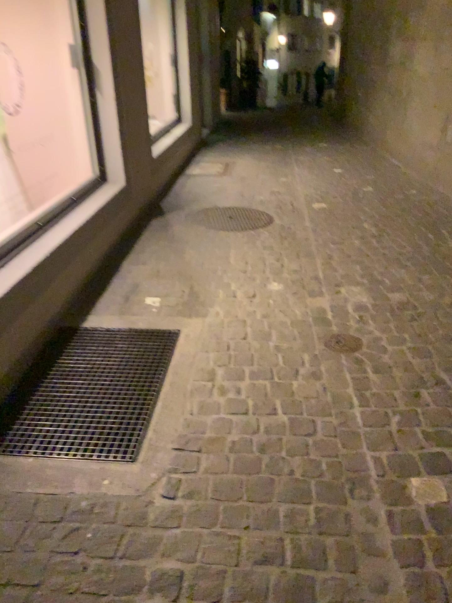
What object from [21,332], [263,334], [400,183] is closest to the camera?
[21,332]

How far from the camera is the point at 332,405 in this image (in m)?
1.99

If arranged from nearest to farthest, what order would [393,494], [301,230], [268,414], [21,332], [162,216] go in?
[393,494]
[268,414]
[21,332]
[301,230]
[162,216]

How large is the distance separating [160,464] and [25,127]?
9.36 feet

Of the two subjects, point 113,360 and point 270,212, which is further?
point 270,212

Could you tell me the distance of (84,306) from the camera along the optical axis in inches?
109

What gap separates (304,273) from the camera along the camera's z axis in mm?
3115

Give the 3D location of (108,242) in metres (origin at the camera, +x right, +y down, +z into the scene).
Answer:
(-0.81, -0.36, 3.45)

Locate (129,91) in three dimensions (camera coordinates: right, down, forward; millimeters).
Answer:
(-738, -1568, 3861)

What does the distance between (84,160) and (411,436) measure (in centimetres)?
304

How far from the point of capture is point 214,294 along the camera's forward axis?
2883 mm

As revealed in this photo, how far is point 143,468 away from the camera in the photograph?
1.73 meters

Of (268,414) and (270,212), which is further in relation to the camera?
(270,212)

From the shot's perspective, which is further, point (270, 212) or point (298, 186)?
point (298, 186)

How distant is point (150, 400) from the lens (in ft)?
6.74

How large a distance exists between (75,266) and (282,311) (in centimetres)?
124

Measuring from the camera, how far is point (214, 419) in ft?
6.37

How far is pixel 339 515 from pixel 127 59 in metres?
3.45

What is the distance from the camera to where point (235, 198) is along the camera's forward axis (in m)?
4.55

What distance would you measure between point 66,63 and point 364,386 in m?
2.96

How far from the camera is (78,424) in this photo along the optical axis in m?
1.94

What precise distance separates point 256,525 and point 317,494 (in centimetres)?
23

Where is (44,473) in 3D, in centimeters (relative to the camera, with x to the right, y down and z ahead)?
(-62, 61, 171)
